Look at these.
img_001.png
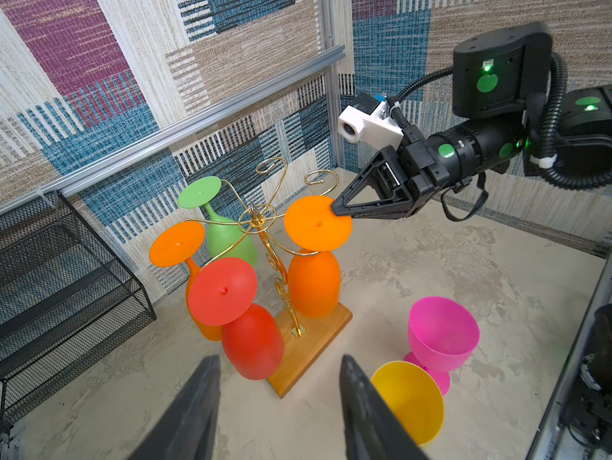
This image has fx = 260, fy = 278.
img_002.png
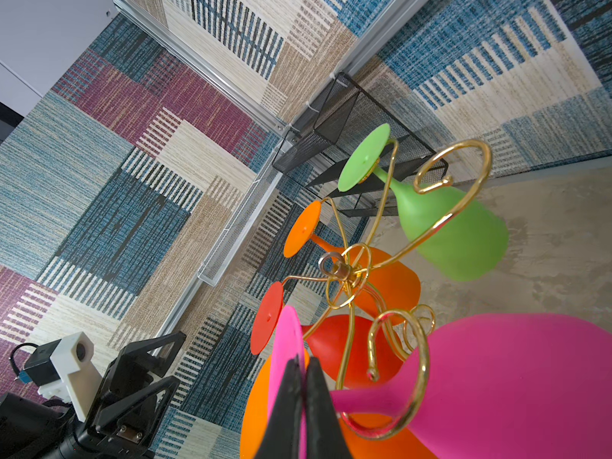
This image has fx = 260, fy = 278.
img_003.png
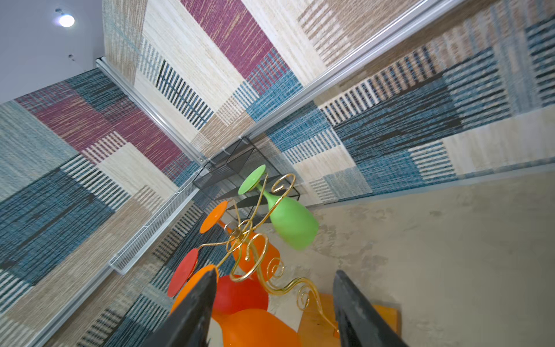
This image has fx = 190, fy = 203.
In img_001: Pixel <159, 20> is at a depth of 18.7 inches.
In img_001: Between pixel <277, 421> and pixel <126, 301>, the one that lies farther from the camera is pixel <126, 301>.
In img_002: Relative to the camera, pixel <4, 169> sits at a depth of 23.7 inches.
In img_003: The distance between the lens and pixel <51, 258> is 23.2 inches.
